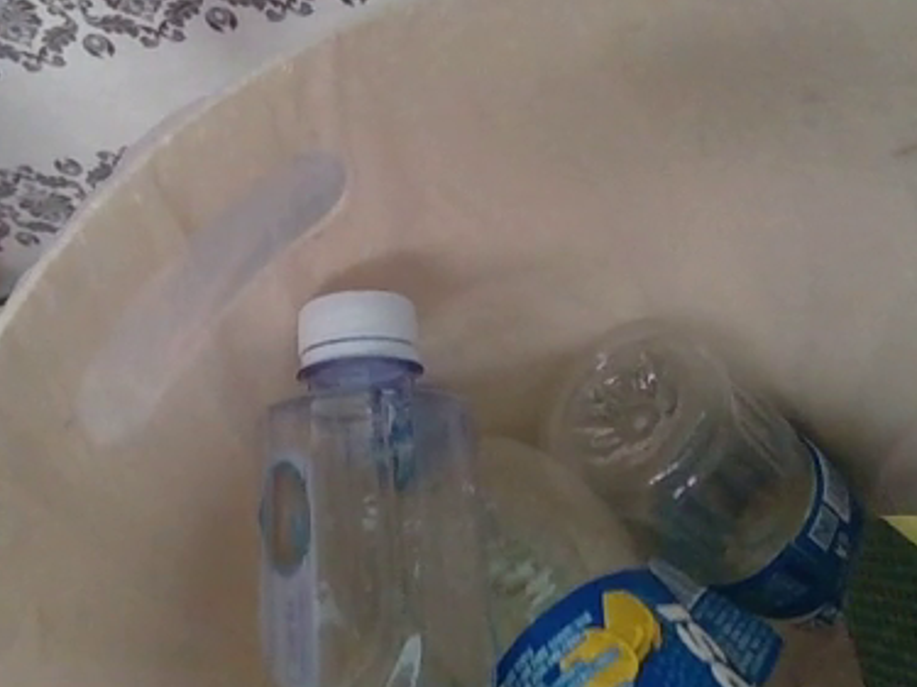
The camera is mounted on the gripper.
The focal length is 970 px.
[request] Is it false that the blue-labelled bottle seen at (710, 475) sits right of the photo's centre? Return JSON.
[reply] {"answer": "no"}
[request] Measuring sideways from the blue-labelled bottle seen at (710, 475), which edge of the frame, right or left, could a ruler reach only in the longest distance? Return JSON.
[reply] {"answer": "left"}
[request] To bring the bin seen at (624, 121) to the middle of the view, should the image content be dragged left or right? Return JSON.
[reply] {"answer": "left"}
